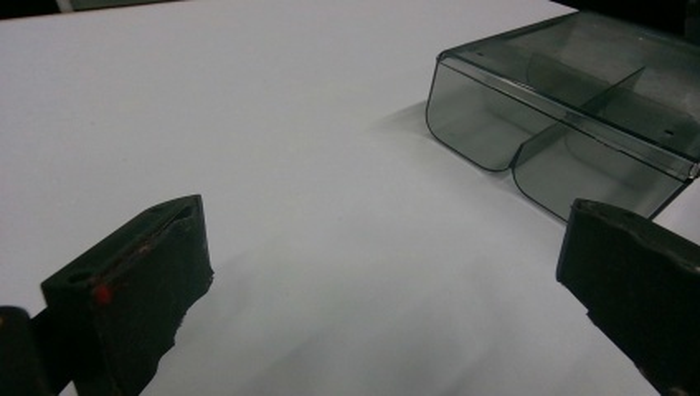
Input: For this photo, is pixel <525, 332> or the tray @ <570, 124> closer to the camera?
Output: pixel <525, 332>
